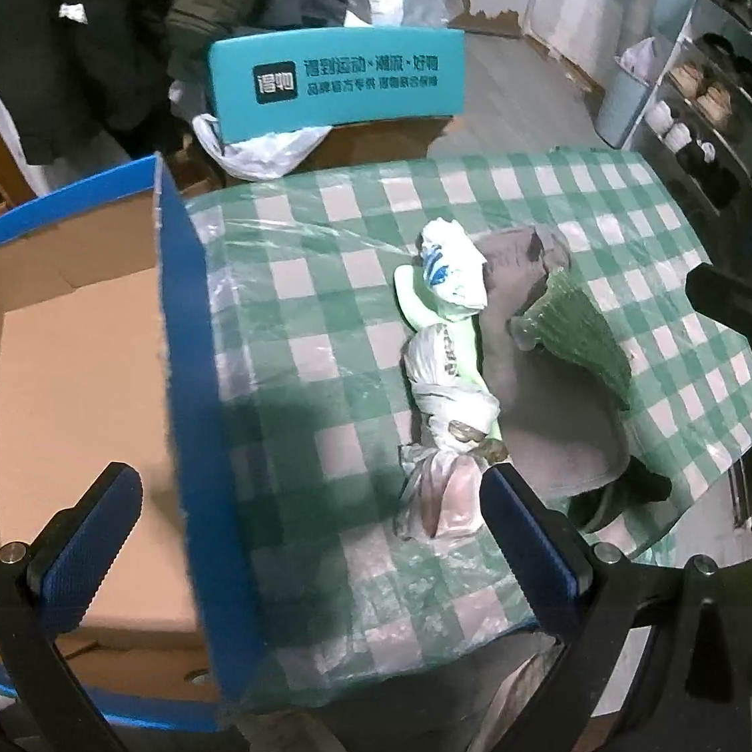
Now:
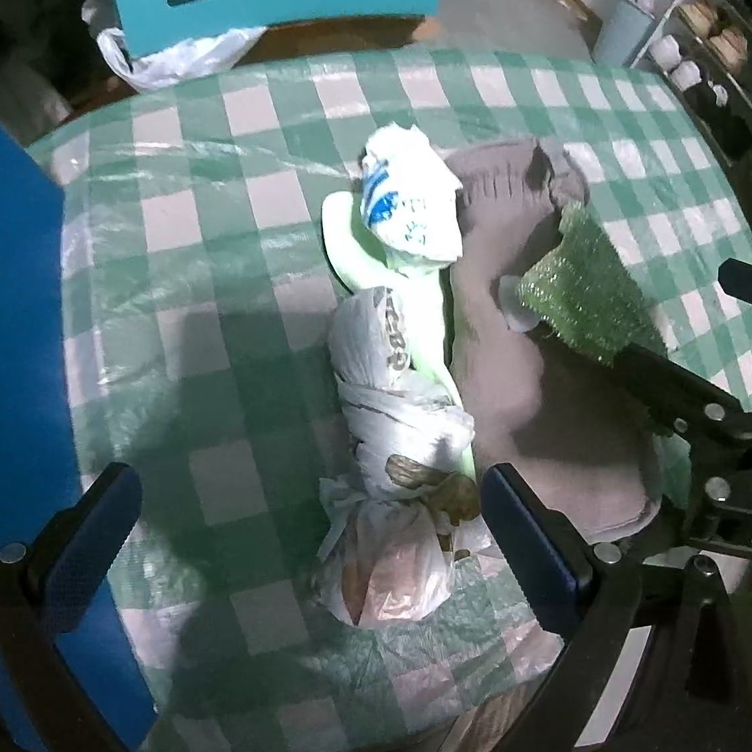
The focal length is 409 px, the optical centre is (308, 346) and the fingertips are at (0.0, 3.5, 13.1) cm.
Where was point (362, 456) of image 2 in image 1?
[432, 423]
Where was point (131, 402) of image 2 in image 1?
[273, 396]
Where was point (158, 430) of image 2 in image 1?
[292, 416]
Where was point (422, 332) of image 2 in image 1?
[463, 354]
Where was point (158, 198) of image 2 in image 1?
[282, 261]
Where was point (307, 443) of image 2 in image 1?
[390, 427]
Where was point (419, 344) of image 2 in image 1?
[462, 362]
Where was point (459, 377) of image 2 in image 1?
[487, 382]
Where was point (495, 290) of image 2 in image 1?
[508, 325]
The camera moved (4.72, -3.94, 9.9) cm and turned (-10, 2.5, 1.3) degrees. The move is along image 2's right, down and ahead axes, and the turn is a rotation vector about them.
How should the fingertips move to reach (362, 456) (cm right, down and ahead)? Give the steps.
Match in image 1: (432, 423)
Lens distortion: small
Corrected for the turn = (432, 423) rotated by (10, -2.5, -1.3) degrees = (412, 348)
Parallax in y = 348 - 456 = -108 px
Pixels from centre = 348 - 346 = 2 px
Depth = (focal length · move down - pixels from centre · move ahead) / parallax = (409 · (-3.94) - 2 · 9.9) / (-108) = (-1611.46 - 19.8) / (-108) = -1631.26 / (-108) = 15.1 cm
Right of the camera = (x - centre x) · depth / focal length = (362 - 308) · 15.1 / 409 = 2.0 cm
Down from the camera = (y - centre y) · depth / focal length = (456 - 346) · 15.1 / 409 = 4.1 cm
Offset = (right, down, depth) - fingertips = (2.0, 4.1, 15.1) - (0.0, 3.5, 13.1) = (2.0, 0.6, 2.0) cm
Would the fingertips close on that exact spot? no
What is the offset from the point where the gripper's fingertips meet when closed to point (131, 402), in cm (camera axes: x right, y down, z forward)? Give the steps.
Match in image 1: (273, 396)
Lens distortion: too large to triangulate
Depth ≈ 17.9 cm
Right of the camera ≈ -8.4 cm
Down from the camera ≈ 2.7 cm
Offset = (right, down, depth) - fingertips = (-8.4, 2.7, 17.9) - (0.0, 3.5, 13.1) = (-8.4, -0.8, 4.8) cm
Would the fingertips close on that exact spot? no
